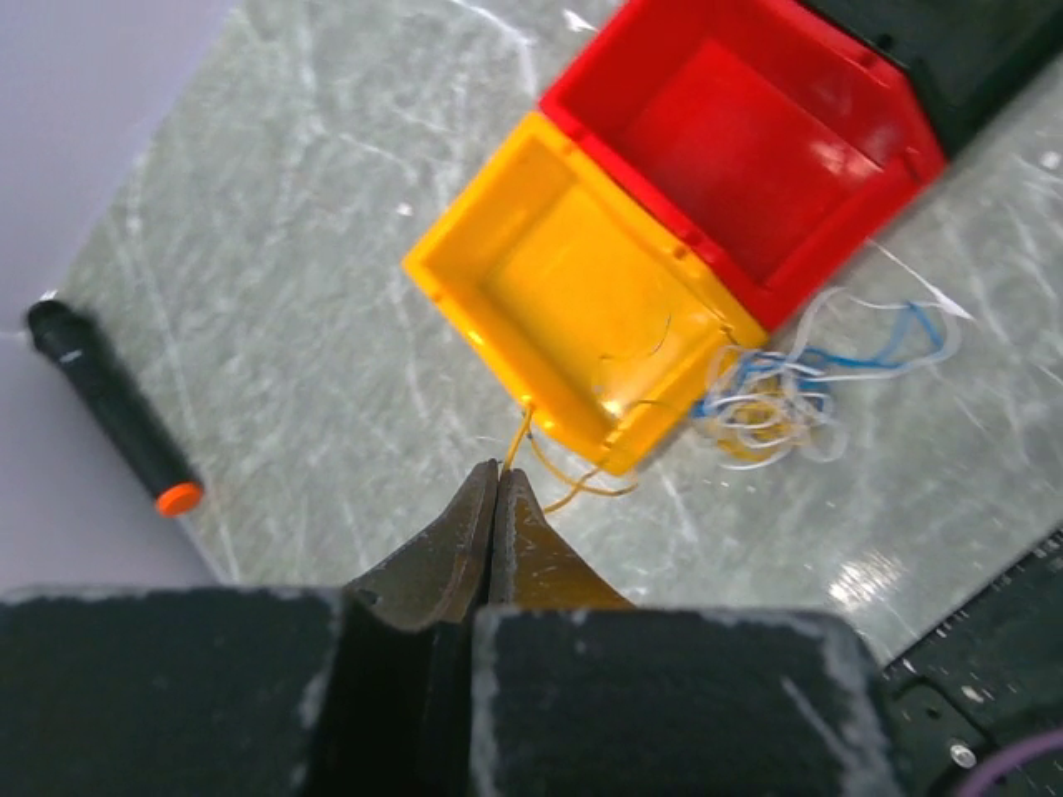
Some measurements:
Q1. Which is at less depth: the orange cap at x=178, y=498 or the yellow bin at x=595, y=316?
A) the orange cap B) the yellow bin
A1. B)

